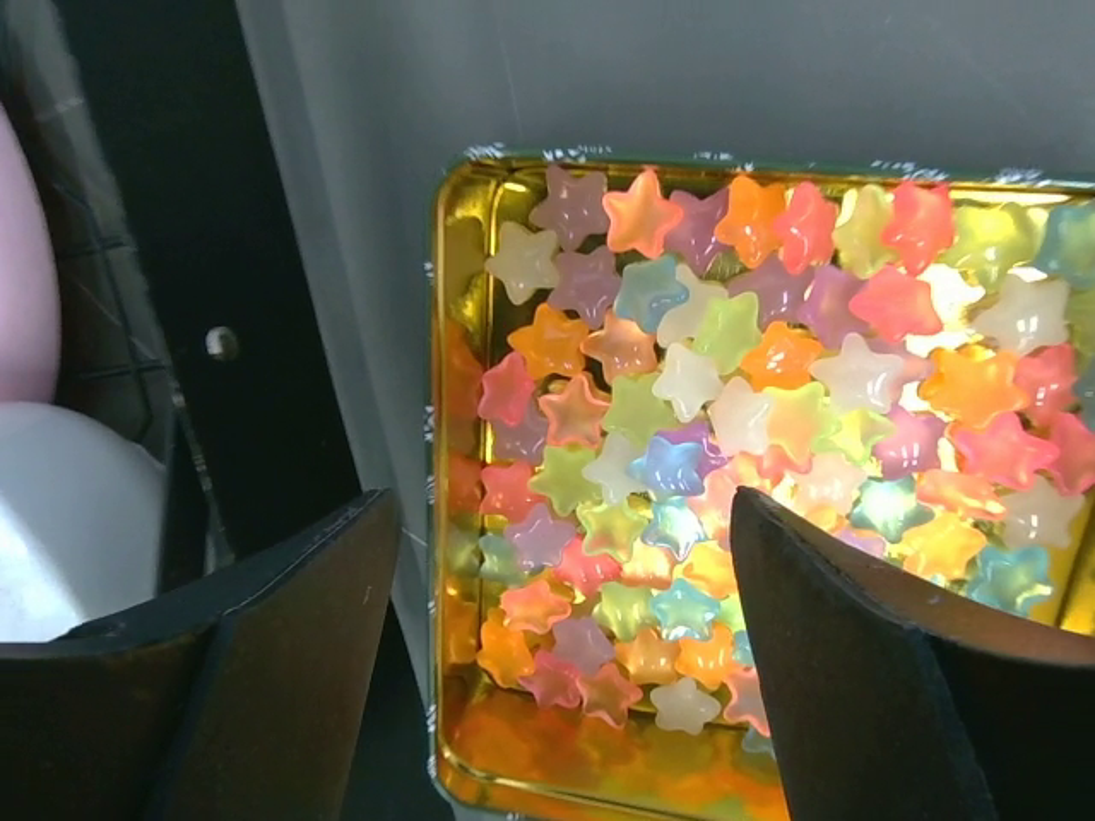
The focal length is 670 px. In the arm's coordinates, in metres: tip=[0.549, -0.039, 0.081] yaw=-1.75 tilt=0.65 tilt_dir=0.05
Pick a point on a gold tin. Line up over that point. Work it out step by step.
Gold tin: pixel (449, 342)
Where the gripper would land: (587, 447)
Offset right in the image ≈ -0.032 m
Offset up in the image ≈ 0.032 m
Image right, in the arm's axes = (cos(yaw), sin(yaw)) = (cos(-1.75), sin(-1.75)) = (-0.178, -0.984)
Image up, in the arm's axes = (-sin(yaw), cos(yaw)) = (0.984, -0.178)
Move = offset right × image right + offset up × image up = -0.032 × (-0.178, -0.984) + 0.032 × (0.984, -0.178) = (0.037, 0.026) m
Goal = tip + move = (0.549, -0.039) + (0.037, 0.026) = (0.586, -0.013) m
Distance to move = √(0.037² + 0.026²) = 0.045 m
Lined up already (within 0.02 m)? 0.045 ≥ 0.02, so no
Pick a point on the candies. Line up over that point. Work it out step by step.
Candies: pixel (736, 426)
Where the gripper would land: (587, 447)
Offset right in the image ≈ 0.040 m
Offset up in the image ≈ 0.008 m
Image right, in the arm's axes = (cos(yaw), sin(yaw)) = (cos(-1.75), sin(-1.75)) = (-0.178, -0.984)
Image up, in the arm's axes = (-sin(yaw), cos(yaw)) = (0.984, -0.178)
Move = offset right × image right + offset up × image up = 0.040 × (-0.178, -0.984) + 0.008 × (0.984, -0.178) = (0.001, -0.041) m
Goal = tip + move = (0.549, -0.039) + (0.001, -0.041) = (0.550, -0.080) m
Distance to move = √(0.001² + (-0.041)²) = 0.041 m
Lined up already (within 0.02 m)? 0.041 ≥ 0.02, so no
